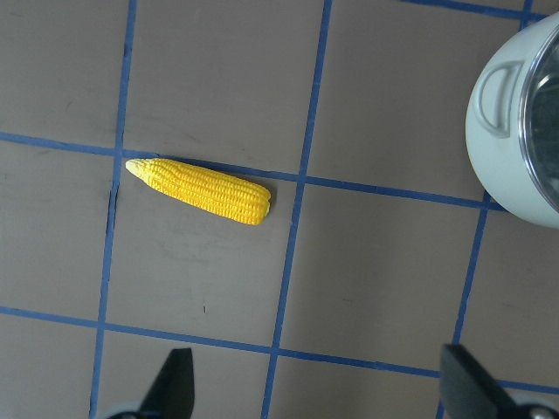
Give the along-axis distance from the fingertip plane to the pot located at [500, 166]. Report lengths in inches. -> 11 inches
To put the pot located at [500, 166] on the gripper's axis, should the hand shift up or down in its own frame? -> up
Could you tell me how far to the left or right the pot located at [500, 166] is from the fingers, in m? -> 0.22 metres right
